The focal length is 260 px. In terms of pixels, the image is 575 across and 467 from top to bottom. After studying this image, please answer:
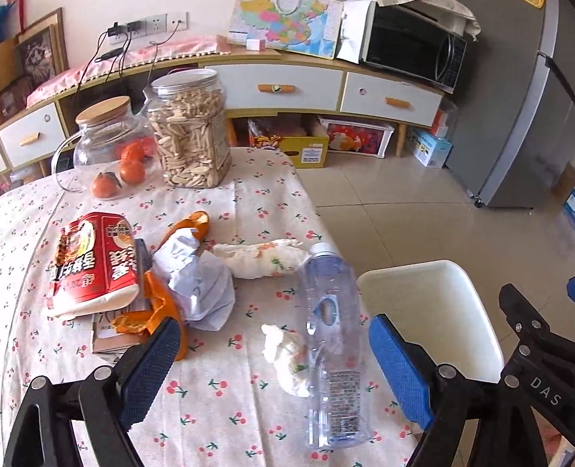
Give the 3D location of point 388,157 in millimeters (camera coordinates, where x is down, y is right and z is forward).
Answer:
(-358, 474, 1107)

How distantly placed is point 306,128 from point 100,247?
1.049 metres

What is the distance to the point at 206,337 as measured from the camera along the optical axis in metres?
0.202

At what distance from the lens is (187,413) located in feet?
0.506

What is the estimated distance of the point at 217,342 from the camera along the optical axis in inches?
7.87

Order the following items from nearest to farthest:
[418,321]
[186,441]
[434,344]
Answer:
[186,441] → [434,344] → [418,321]

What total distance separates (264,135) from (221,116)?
23.67 inches

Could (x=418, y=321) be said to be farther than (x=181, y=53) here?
No

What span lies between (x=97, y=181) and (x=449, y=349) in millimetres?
629

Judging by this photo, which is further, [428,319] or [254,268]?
[428,319]

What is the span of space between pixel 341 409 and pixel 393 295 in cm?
29.7

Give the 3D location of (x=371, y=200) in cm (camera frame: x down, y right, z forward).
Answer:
(-11.8, 29.3, 86.9)

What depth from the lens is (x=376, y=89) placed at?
822mm

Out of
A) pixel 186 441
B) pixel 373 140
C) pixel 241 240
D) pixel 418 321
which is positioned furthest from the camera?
pixel 373 140

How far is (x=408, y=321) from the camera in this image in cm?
46.8

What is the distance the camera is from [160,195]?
31.8 centimetres

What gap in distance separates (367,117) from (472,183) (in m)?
0.595

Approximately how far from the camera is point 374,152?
108.3 cm

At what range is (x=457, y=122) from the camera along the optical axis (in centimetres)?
97.4

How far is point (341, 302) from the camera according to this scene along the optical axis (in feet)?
0.618

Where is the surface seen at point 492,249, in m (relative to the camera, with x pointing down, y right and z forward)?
(0.048, 0.828, 0.789)

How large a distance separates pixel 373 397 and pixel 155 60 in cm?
96.6

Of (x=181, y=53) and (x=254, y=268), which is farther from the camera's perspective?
(x=181, y=53)
